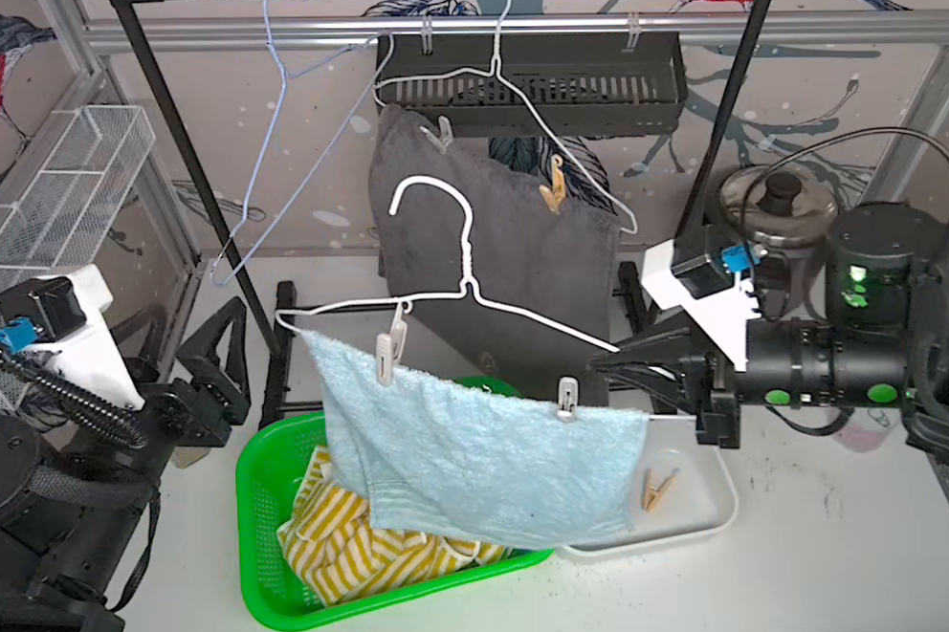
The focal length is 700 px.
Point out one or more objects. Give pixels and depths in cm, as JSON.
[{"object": "beige clothespin grey towel", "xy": [445, 139], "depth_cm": 81.7}]
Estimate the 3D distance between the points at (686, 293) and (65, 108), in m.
0.874
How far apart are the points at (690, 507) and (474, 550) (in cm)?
29.6
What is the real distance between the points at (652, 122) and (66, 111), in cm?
77.3
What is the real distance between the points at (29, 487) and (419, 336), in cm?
79.6
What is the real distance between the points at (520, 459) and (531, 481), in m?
0.046
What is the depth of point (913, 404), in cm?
38.7
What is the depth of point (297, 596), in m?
0.857
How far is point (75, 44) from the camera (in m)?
0.943
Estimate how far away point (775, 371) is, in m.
0.438
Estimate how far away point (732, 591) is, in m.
0.858
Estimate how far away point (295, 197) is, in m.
0.760
